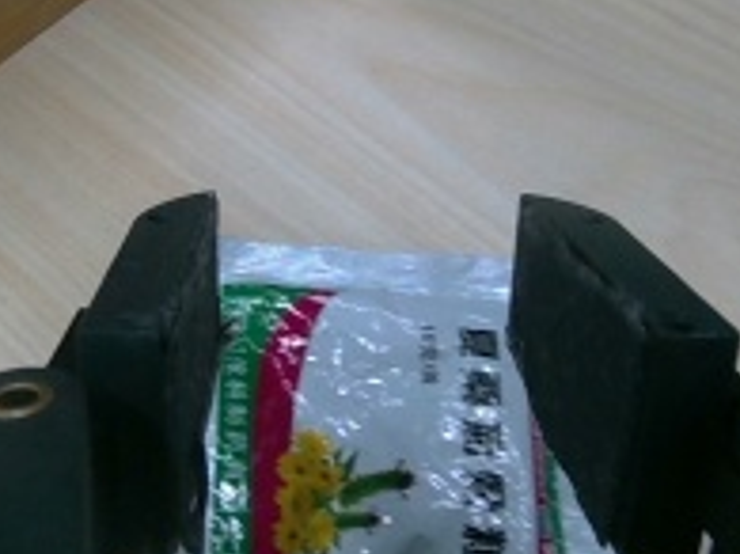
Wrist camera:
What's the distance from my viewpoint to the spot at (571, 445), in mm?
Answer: About 88 mm.
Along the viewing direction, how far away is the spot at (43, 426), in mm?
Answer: About 64 mm.
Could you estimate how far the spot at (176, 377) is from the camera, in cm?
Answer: About 7.5 cm.
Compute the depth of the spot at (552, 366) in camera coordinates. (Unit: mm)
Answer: About 93 mm.
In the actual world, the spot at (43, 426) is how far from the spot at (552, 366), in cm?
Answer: About 5.4 cm.
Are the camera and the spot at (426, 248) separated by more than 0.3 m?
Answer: No.
